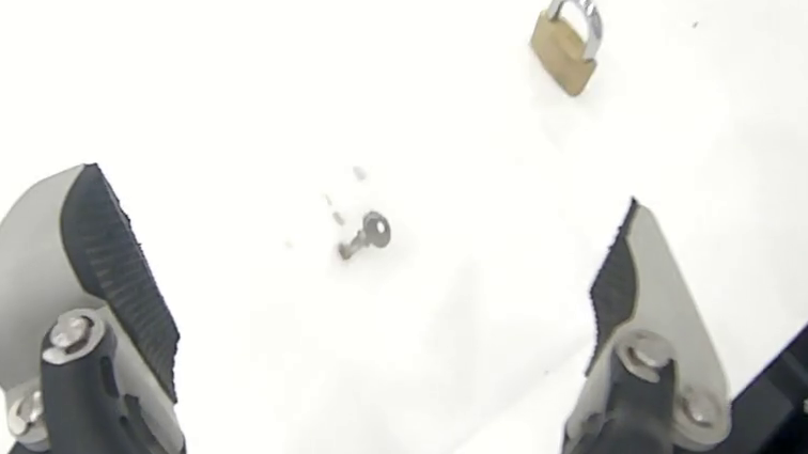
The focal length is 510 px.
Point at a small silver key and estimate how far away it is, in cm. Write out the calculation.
Location: (367, 234)
Edges: (348, 260), (386, 218)
Size in pixels = √((386 - 348)² + (260 - 218)²) = 57 px
Real size ≈ 3.2 cm
Depth = focal length · real size / size in pixels = 510 · 3.2 / 57 = 28.6 cm
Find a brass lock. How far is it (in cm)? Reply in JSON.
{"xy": [566, 44], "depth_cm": 28.0}
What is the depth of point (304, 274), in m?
0.288
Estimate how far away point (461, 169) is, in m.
0.297
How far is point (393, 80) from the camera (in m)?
0.316
